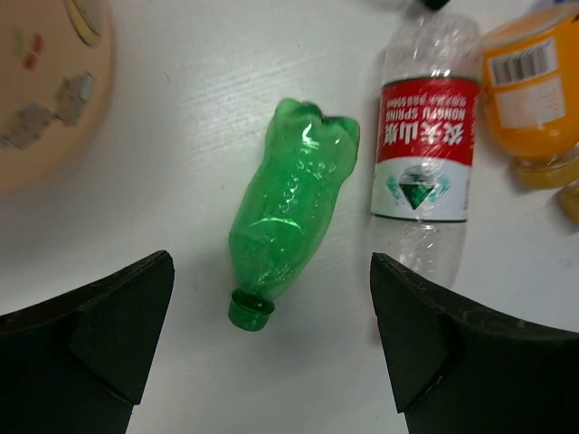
[request] If the robot picked up the green bottle located at (286, 210), would it need to carry it left or right to reach the stubby orange bottle located at (529, 70)?
[reply] right
[request] On the screen, to get to the stubby orange bottle located at (529, 70), which vertical direction does the green bottle located at (286, 210) need to take?
[reply] up
